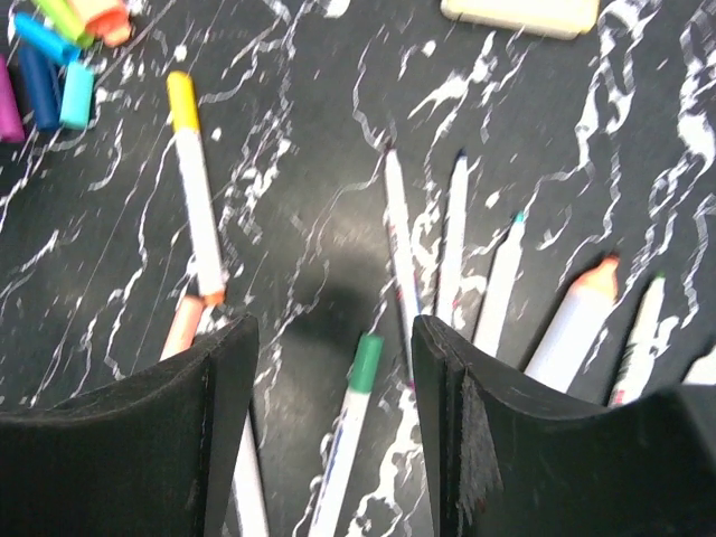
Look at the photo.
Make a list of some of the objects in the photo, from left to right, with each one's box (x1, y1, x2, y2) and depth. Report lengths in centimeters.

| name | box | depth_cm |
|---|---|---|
| blue marker cap | [13, 13, 81, 65] | 22.6 |
| blue marker cap | [19, 46, 60, 131] | 22.8 |
| blue marker cap | [59, 62, 94, 130] | 22.8 |
| white marker yellow cap | [167, 72, 199, 132] | 23.0 |
| orange marker cap | [204, 291, 225, 307] | 23.2 |
| teal marker cap | [349, 333, 384, 394] | 23.1 |
| white glue bottle | [525, 256, 619, 393] | 23.0 |
| orange marker cap | [572, 255, 619, 302] | 23.2 |

